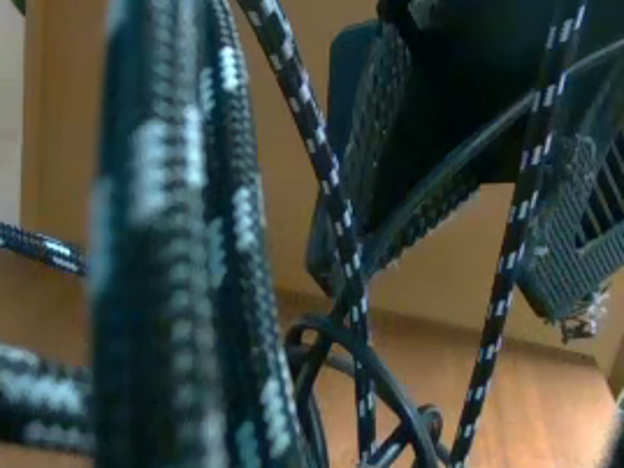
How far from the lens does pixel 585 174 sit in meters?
0.153

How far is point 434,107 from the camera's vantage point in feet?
0.725

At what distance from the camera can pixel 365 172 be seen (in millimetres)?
201

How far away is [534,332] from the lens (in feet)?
3.129

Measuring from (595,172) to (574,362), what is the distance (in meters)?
0.834

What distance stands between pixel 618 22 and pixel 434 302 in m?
0.829

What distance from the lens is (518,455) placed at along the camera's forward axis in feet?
2.320

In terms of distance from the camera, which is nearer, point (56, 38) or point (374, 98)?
point (374, 98)

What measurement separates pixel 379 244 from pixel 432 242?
0.764 metres

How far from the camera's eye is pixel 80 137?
992 mm

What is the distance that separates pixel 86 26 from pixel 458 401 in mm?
635

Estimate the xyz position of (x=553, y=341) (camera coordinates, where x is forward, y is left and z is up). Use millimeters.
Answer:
(957, -310, -139)

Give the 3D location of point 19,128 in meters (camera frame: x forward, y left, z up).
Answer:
(0.990, 0.379, 0.137)

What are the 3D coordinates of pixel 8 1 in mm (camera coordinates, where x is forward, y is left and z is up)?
(915, 364, 280)

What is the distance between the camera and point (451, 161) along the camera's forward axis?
215 millimetres

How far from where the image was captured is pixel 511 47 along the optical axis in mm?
208

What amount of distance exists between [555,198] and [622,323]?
85.0 cm

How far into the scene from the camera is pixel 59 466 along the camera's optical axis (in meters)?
0.584

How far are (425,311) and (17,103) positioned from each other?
58.7cm

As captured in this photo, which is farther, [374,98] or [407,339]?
[407,339]
